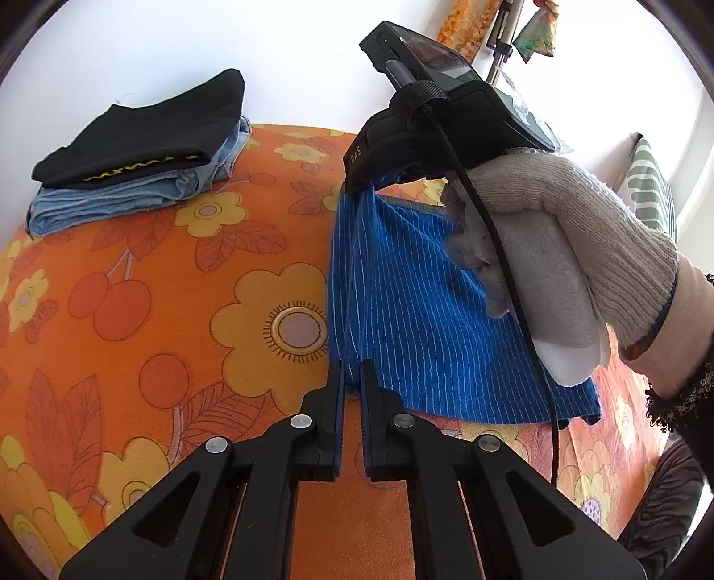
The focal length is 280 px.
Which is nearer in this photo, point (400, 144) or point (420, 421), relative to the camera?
point (420, 421)

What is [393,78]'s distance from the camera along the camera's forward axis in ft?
0.37

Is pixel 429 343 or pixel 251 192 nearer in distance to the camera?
pixel 429 343

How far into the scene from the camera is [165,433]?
0.335 feet

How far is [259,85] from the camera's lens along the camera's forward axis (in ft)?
1.03

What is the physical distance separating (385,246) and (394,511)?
0.17m

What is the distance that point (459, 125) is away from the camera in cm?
9.4

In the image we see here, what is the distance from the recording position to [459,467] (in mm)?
61

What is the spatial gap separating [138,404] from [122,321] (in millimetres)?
59

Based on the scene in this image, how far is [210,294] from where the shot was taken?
0.16 meters

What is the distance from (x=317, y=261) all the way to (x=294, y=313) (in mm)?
50

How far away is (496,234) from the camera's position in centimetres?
11.4

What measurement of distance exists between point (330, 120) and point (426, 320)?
1.276 ft

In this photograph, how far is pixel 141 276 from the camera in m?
0.15

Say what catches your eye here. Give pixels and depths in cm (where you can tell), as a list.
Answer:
- striped cushion [646, 188]
- orange flowered bed cover [177, 312]: 14.6 cm

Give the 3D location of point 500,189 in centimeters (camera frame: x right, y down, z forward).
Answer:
(6.6, -4.8, 10.3)

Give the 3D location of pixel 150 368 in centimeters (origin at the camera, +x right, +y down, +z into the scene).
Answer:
(-11.3, 4.0, 12.0)

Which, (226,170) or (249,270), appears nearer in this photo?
(249,270)
